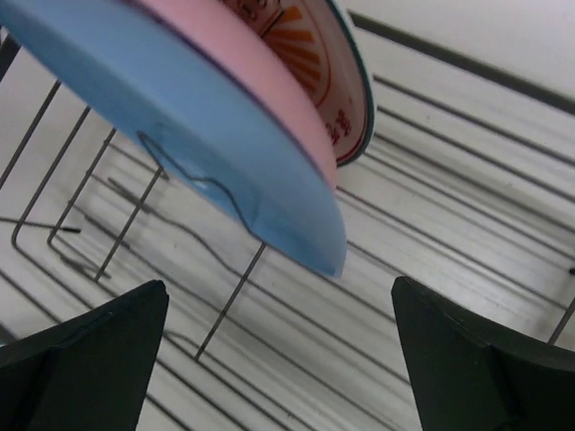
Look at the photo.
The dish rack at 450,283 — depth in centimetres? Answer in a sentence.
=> That's 27.6 centimetres.
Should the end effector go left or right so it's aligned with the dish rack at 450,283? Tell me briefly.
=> Right!
